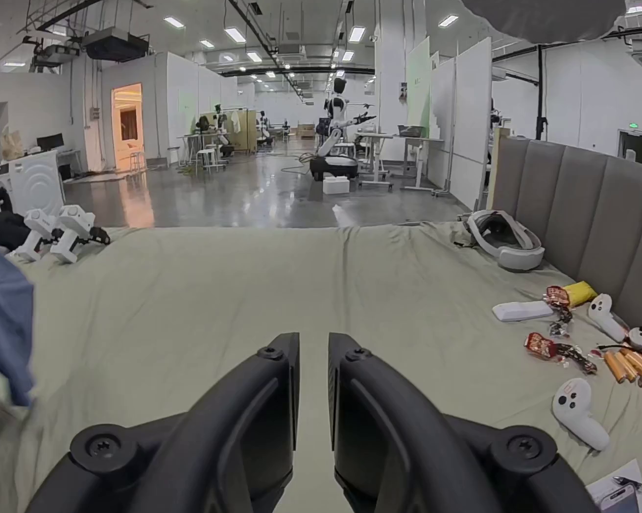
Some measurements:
Q1. I'd like the distance from the camera to the spot at <132, 210>.
A1. ~10.0 ft

Q2. The spot at <556, 216> is less than 1 ft from camera, true? True or false?
A2. False

Q3. Distance of the spot at <191, 115> relative to the spot at <132, 210>?
A3. ~14.7 ft

Q4. What's the length of the vector from the spot at <556, 216> to the spot at <550, 149>?
A4. ~0.7 ft

Q5. What's the depth of the spot at <134, 214> in this frame?
A5. ~9.7 ft

Q6. Say which is more distant from the camera: the spot at <191, 115> or the spot at <550, 149>.
A6. The spot at <191, 115>

